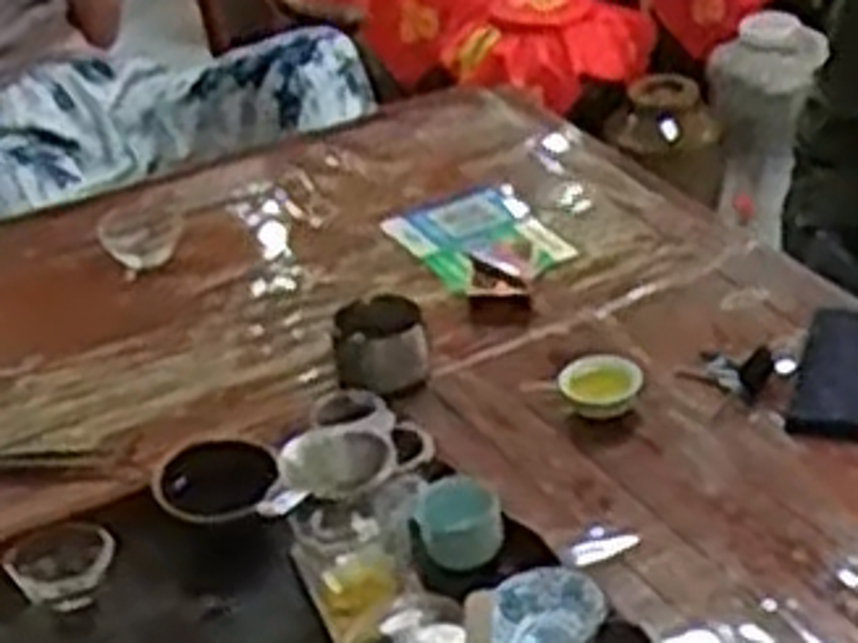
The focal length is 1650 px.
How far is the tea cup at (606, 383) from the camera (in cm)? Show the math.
Endpoints: (556, 385), (645, 385)
Real span ~ 6.8 cm
Span in the image = 645 - 556 = 89 px
Distance from the camera = focal length * real span / span in the image = 1650 * 6.8 / 89 = 126.1 cm
